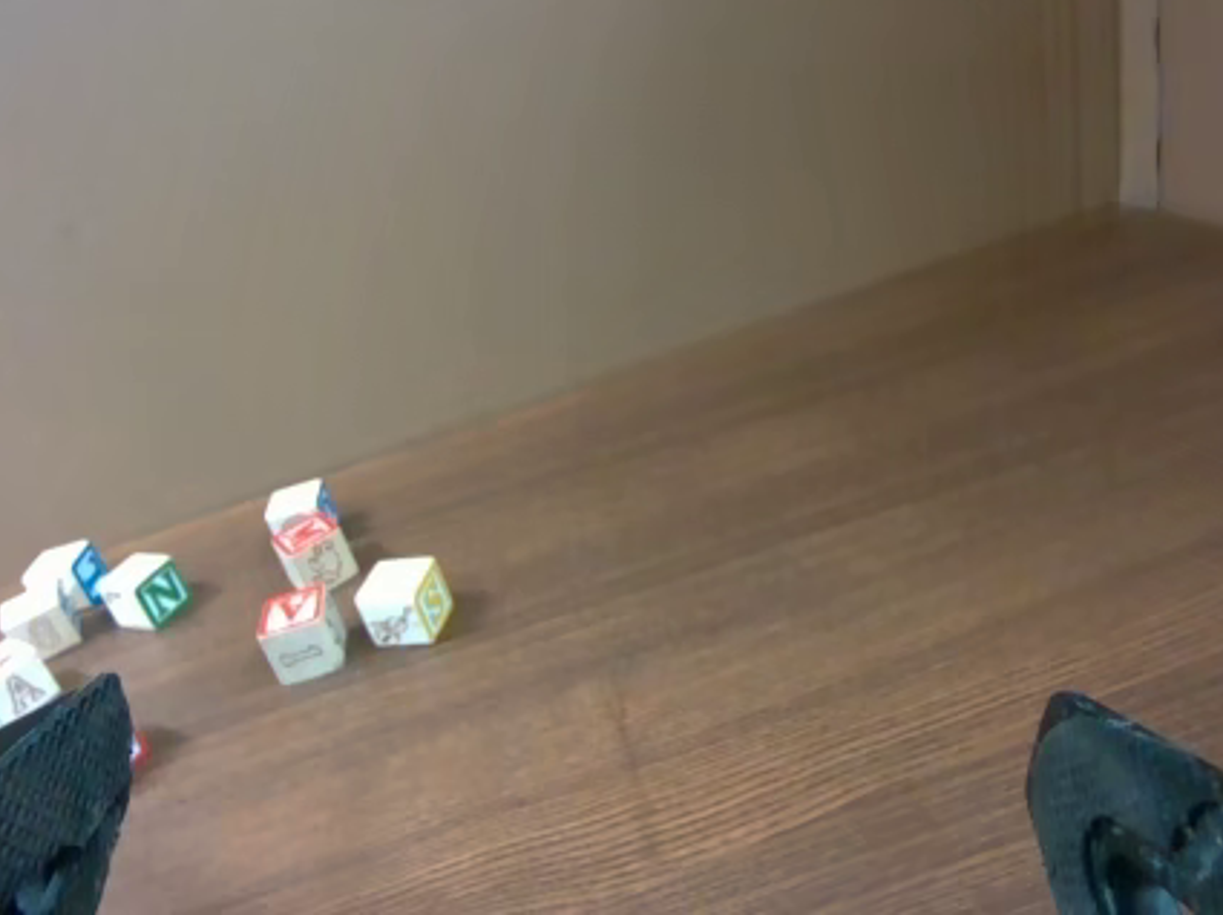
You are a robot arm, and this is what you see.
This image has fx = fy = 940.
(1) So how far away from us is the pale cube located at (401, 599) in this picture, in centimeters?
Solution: about 42.4 cm
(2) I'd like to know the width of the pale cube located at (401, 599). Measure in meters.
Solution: about 0.042 m
